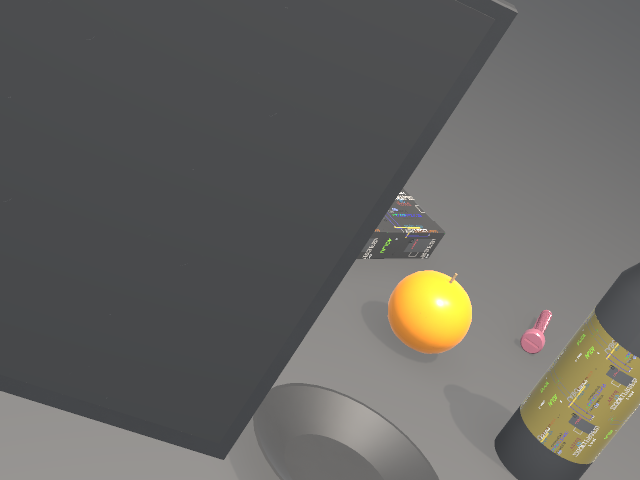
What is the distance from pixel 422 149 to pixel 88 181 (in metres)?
0.178

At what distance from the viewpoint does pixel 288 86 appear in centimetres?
74.5

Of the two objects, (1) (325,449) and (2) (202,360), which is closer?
(2) (202,360)

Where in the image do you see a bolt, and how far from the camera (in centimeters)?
[535, 335], 139.8 centimeters

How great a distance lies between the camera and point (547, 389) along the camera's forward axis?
1188 mm

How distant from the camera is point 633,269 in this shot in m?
1.152

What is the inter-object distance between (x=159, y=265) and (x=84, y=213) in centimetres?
5.3

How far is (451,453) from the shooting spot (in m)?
1.184

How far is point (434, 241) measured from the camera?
1.448 m

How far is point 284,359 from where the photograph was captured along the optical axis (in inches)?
33.26

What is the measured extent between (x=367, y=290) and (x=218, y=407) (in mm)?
497

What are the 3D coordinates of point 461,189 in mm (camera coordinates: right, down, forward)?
(162, -58, 1664)

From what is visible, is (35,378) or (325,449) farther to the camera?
(325,449)

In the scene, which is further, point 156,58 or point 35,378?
point 35,378

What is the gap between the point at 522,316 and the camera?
1470mm

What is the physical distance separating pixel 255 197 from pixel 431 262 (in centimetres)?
69.9

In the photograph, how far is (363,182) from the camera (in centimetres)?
78.5

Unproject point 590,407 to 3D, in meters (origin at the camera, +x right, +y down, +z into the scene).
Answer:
(0.216, 0.134, 1.164)
